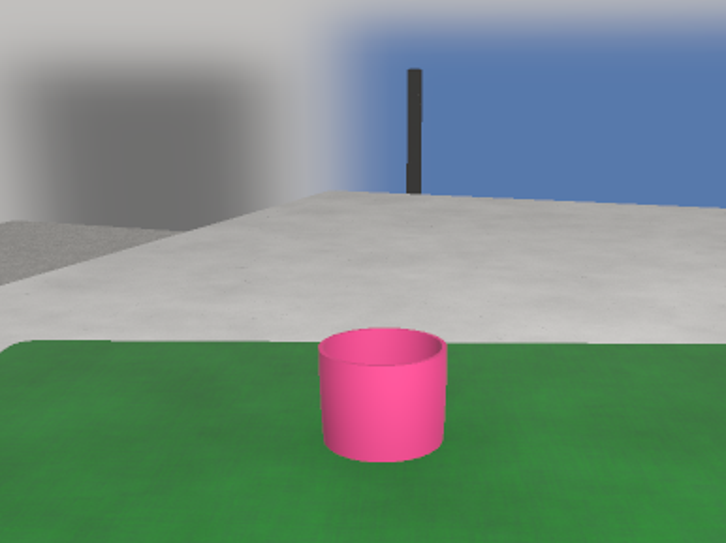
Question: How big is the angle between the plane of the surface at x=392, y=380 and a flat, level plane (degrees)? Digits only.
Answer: 90

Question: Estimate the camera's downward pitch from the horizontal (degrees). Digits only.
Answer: 12

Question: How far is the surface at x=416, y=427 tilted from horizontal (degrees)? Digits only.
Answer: 88

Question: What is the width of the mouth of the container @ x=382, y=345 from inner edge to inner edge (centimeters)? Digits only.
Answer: 4.3

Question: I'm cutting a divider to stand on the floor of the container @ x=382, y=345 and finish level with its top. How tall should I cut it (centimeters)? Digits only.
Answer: 3.1

